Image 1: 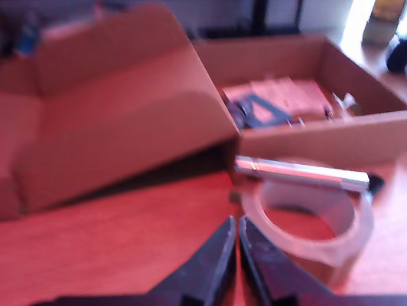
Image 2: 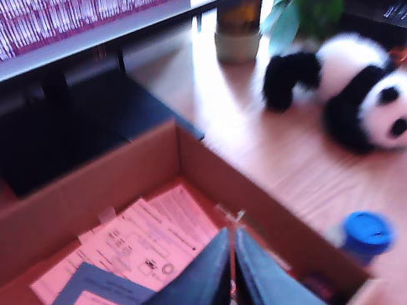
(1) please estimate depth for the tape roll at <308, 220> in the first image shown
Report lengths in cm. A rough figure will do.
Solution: Roughly 32 cm
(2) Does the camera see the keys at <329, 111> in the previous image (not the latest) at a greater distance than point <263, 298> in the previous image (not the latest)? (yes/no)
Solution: Yes
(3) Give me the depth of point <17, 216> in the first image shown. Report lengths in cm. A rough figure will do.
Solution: Roughly 31 cm
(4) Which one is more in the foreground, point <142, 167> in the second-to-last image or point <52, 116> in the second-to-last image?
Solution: Point <142, 167> in the second-to-last image
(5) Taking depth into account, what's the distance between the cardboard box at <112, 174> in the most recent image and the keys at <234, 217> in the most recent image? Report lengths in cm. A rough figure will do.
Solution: Roughly 11 cm
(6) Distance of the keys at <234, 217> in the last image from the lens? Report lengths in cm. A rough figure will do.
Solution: Roughly 33 cm
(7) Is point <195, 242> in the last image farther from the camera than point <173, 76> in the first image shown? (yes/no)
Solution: No
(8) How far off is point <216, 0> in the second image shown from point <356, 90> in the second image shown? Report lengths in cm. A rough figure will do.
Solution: Roughly 17 cm
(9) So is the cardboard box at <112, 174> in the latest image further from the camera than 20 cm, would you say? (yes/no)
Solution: Yes
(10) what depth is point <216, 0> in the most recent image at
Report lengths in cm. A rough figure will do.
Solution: Roughly 37 cm
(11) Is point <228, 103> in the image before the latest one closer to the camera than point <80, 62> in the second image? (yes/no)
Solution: No
